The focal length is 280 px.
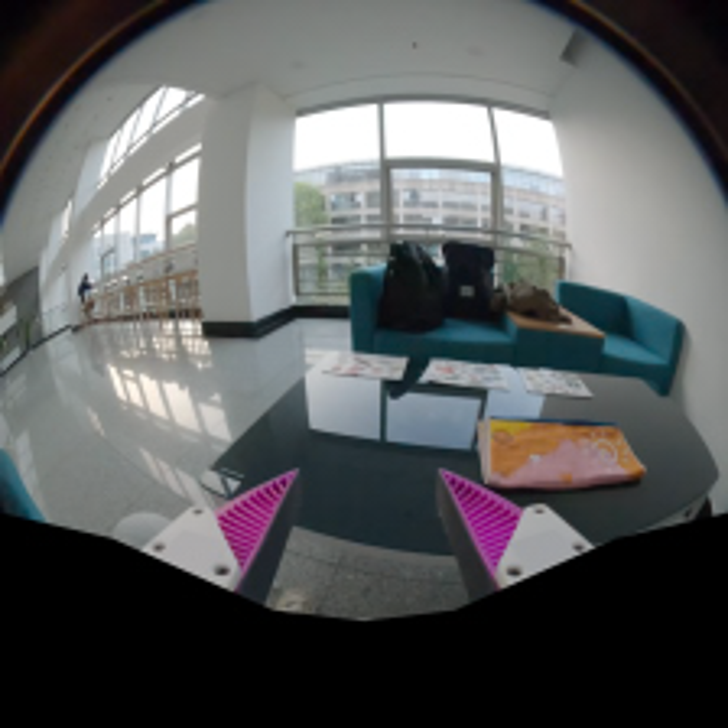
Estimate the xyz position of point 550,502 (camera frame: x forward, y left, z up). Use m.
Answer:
(0.309, -0.272, -0.203)

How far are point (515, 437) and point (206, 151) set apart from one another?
375.3cm

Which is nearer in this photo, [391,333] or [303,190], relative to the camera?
[391,333]

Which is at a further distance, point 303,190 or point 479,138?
point 303,190

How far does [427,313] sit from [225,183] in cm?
262.7

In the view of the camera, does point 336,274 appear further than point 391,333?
Yes

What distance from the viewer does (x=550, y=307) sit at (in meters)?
1.03

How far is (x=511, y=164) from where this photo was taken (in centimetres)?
225.2

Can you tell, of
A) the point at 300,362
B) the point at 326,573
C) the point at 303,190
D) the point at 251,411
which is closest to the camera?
the point at 326,573

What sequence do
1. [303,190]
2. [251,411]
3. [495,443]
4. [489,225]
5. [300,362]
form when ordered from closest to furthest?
[495,443] → [251,411] → [300,362] → [489,225] → [303,190]

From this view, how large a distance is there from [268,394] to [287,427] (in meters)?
1.26

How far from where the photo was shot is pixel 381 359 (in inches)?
32.69

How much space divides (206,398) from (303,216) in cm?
260.2

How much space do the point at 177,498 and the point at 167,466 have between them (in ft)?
0.79

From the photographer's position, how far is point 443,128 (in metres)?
2.33

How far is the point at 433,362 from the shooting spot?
0.80 meters

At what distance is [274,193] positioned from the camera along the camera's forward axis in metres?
2.68

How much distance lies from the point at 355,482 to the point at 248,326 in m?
2.67

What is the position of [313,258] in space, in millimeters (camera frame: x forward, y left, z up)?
(3276, 622, 1278)

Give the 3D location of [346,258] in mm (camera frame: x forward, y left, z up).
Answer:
(3205, 218, 1238)

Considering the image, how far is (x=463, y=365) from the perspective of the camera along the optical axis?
770 millimetres

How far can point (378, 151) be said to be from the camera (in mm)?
2653

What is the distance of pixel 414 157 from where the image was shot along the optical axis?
8.512 ft
